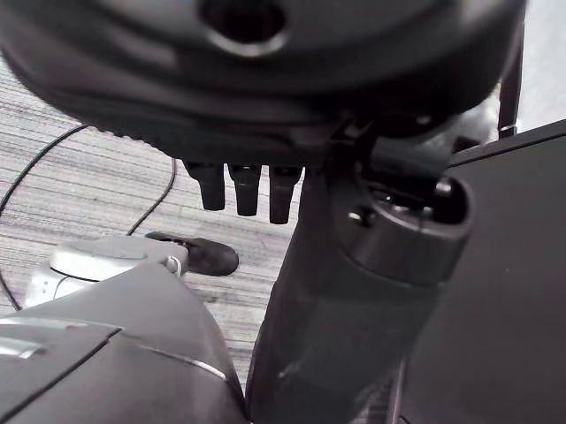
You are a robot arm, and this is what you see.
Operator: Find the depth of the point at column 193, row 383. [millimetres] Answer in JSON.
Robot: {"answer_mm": 92}
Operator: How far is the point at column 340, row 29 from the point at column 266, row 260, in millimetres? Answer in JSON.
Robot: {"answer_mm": 578}
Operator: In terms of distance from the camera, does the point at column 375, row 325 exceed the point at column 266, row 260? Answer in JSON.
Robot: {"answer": false}
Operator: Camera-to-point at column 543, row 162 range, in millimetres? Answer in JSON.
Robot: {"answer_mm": 252}
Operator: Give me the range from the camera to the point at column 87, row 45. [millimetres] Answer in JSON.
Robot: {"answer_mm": 45}
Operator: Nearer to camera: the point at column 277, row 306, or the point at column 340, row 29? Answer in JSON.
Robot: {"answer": "point at column 340, row 29"}
